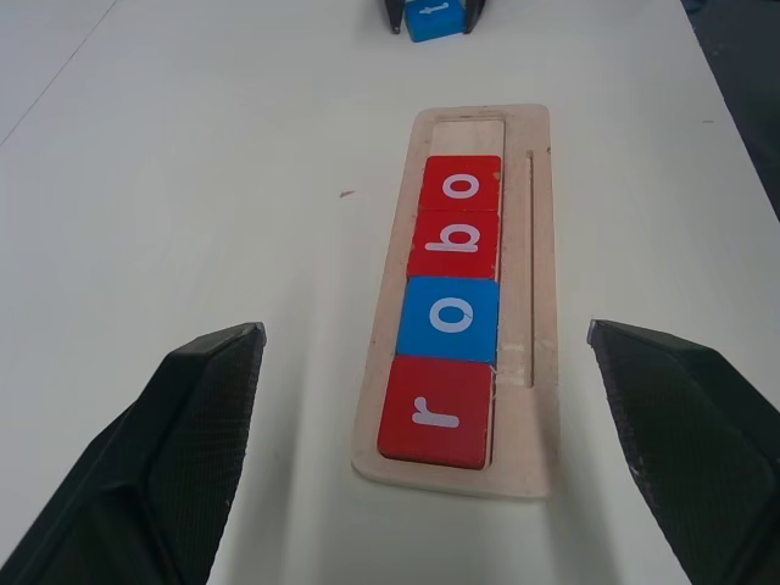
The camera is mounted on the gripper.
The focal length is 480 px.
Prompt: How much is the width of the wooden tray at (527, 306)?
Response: 5.5 cm.

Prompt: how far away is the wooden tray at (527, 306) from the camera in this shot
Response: 14.7 cm.

